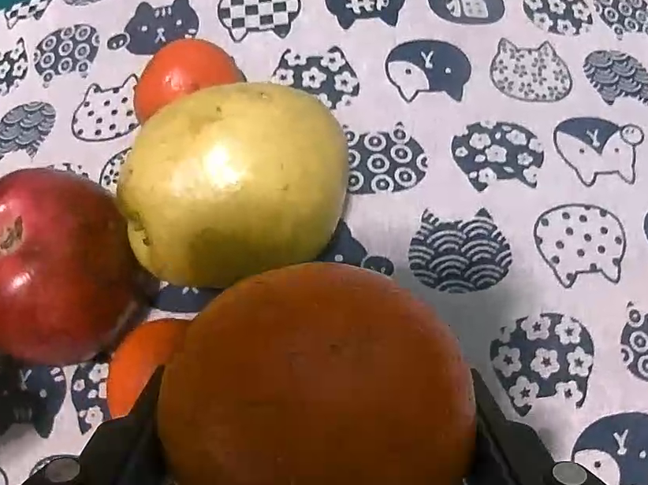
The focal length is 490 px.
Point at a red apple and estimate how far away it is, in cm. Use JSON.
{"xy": [50, 268], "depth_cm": 12.9}
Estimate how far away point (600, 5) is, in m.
0.207
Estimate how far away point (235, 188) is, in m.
0.134
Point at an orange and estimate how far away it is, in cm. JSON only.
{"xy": [317, 407], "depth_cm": 7.7}
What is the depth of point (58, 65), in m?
0.220
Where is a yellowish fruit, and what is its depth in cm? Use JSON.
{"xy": [233, 179], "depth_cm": 13.4}
